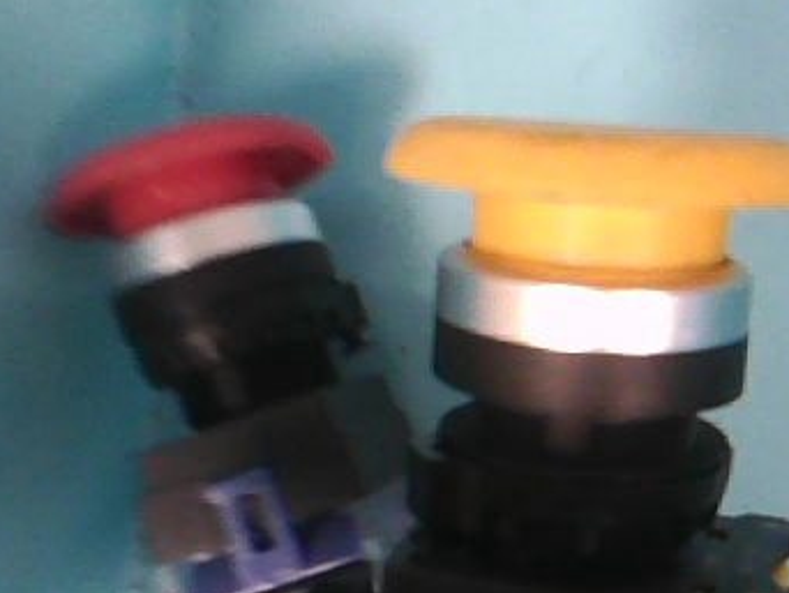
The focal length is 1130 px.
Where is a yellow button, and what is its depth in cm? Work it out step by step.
Position in the image: (591, 199)
Edges: (597, 271), (606, 129)
Size in the image = √((606 - 597)² + (271 - 129)²) = 142 px
True size ≈ 1.2 cm
Depth = focal length × true size / size in the image = 1130 × 1.2 / 142 = 9.5 cm
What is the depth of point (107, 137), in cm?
17.4
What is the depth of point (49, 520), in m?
0.165
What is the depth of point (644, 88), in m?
0.190
